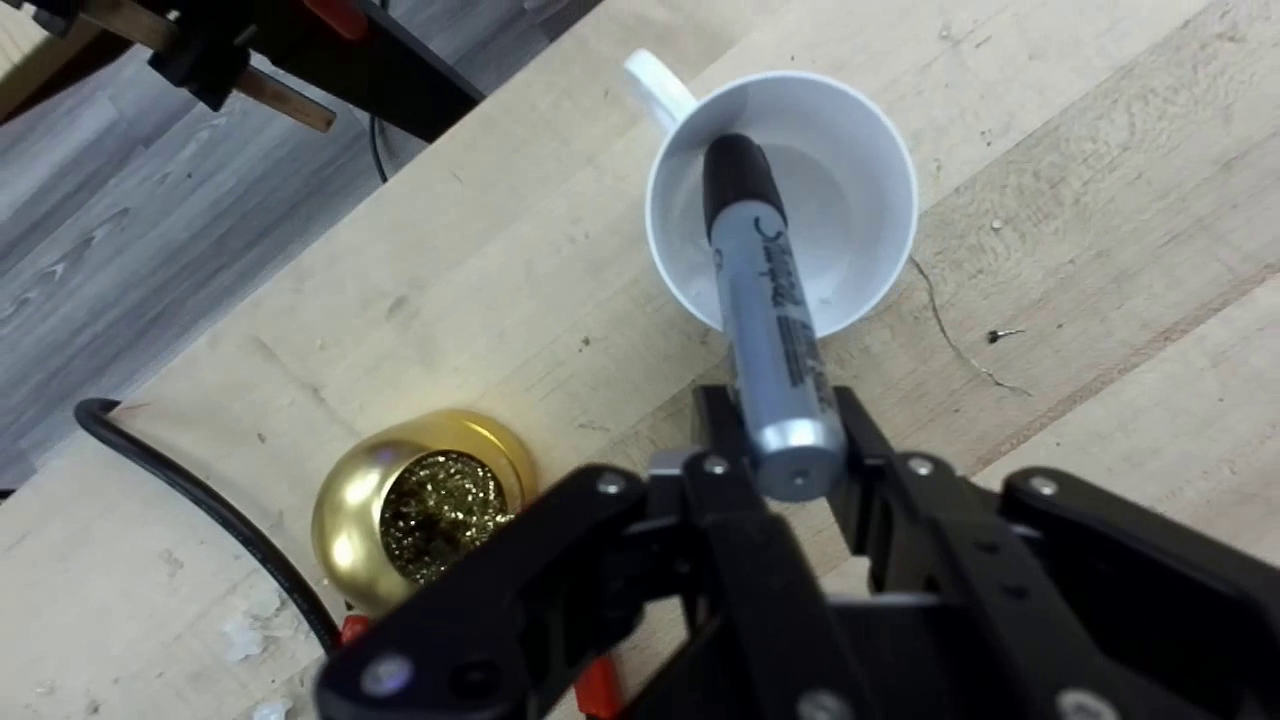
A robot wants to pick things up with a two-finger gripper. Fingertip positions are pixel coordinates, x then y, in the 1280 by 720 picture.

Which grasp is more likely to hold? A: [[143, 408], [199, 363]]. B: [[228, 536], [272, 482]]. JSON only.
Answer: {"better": "B", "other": "misses"}

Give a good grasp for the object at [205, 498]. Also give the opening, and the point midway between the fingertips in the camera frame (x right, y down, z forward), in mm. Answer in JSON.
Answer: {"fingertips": [[182, 517], [311, 497]], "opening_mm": 58, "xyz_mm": [-166, 61, 305]}

